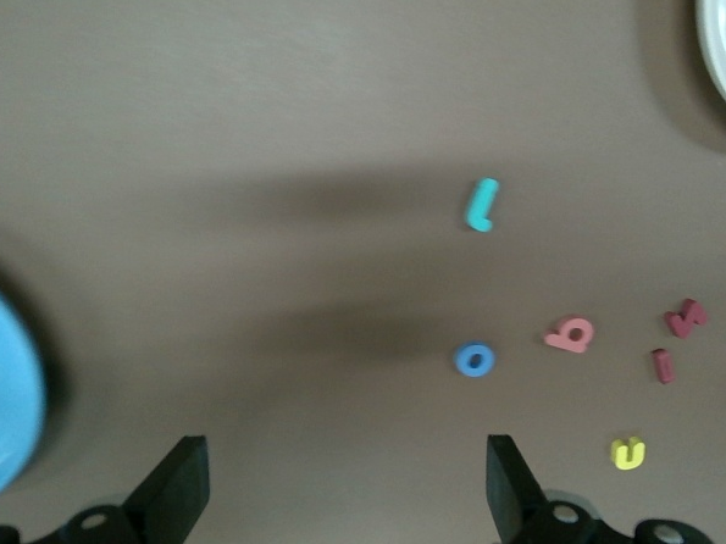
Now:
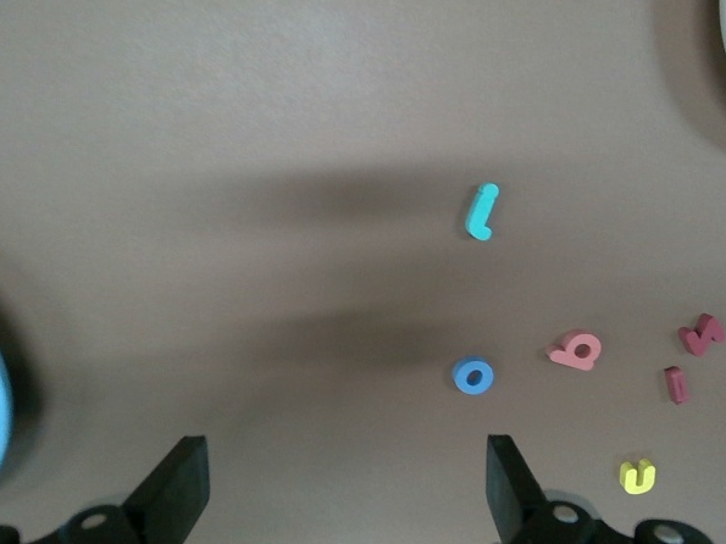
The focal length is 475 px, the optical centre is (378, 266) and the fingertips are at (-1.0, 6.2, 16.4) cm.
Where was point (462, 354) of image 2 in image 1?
[463, 339]
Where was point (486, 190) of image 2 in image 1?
[485, 185]
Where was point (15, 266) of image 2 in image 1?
[45, 259]
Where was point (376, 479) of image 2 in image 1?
[384, 459]
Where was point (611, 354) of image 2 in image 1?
[603, 337]
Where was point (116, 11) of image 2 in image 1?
[139, 19]
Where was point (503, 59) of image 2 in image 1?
[500, 62]
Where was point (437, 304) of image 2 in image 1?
[440, 292]
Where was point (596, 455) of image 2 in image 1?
[588, 434]
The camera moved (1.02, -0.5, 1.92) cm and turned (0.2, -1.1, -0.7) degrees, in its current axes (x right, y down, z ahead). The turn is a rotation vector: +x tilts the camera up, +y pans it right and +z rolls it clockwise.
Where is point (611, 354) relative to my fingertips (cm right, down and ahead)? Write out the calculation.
Same point in image 1: (603, 337)
Lens distortion: small
Without the rotation = (603, 337) rotated by (-0.2, 1.1, 0.7) degrees = (613, 342)
Parallax in y = 342 - 354 = -12 px
Pixels from centre = 342 - 266 = 76 px
Depth = (focal length × move down - pixels from centre × move ahead) / parallax = (475 × (-0.5) - 76 × 1.92) / (-12) = (-237.5 - 145.92) / (-12) = -383.42 / (-12) = 32.0 cm
Right of the camera ≈ 15.9 cm
Down from the camera ≈ 6.0 cm
From the fingertips = (right, down, depth) - fingertips = (15.9, 6.0, 32.0) - (-1.0, 6.2, 16.4) = (16.9, -0.2, 15.6) cm
Would the fingertips close on that exact spot? no
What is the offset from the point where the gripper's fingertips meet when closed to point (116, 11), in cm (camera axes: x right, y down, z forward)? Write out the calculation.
Same point in image 1: (139, 19)
Lens distortion: small
Without the rotation = (139, 19) rotated by (-0.2, 1.1, 0.7) degrees = (154, 21)
Parallax in x = 154 - 116 = 38 px
Pixels from centre = 154 - 378 = -224 px
Depth = (focal length × move right - pixels from centre × move ahead) / parallax = (475 × 1.02 - (-224) × 1.92) / 38 = (484.5 - (-430.08)) / 38 = 914.58 / 38 = 24.1 cm
Right of the camera ≈ -13.5 cm
Down from the camera ≈ -13.1 cm
From the fingertips = (right, down, depth) - fingertips = (-13.5, -13.1, 24.1) - (-1.0, 6.2, 16.4) = (-12.5, -19.3, 7.7) cm
Would the fingertips close on that exact spot? no
